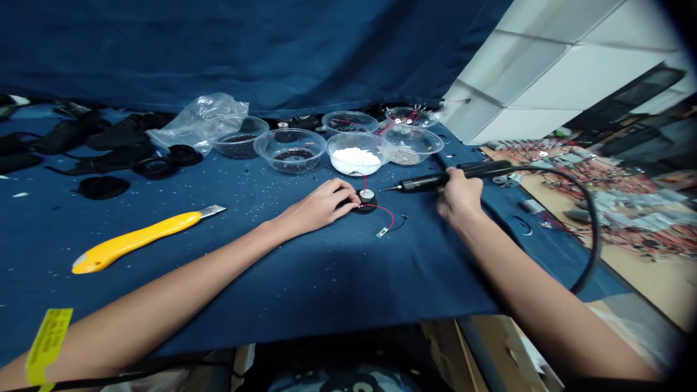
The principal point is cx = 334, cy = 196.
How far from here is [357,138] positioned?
429 millimetres

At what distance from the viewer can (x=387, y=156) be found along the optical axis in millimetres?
414

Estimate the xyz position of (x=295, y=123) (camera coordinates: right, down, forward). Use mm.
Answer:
(-104, -257, 458)

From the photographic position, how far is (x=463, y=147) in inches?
19.36

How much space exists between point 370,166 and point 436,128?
36.2cm

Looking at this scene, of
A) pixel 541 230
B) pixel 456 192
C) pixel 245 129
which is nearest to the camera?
pixel 456 192

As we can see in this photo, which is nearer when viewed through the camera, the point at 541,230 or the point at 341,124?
the point at 541,230

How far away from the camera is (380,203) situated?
0.34 m

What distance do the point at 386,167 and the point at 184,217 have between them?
1.300 ft

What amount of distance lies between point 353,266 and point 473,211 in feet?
0.64

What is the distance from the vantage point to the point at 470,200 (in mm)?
241

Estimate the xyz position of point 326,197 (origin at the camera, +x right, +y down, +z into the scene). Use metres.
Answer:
(-0.012, 0.004, 0.249)

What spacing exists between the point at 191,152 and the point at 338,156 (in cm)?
31.3

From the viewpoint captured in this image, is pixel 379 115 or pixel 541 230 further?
pixel 379 115

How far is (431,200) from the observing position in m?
0.34

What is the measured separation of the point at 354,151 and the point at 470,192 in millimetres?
253

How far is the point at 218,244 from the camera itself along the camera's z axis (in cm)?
25.8

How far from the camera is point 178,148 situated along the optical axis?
0.35m

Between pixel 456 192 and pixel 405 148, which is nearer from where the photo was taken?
pixel 456 192

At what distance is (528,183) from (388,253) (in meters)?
0.42

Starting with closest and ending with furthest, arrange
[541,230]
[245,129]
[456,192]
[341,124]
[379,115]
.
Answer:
[456,192]
[541,230]
[245,129]
[341,124]
[379,115]

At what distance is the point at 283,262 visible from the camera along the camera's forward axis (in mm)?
245

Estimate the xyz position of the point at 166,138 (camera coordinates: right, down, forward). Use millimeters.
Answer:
(-394, -178, 402)
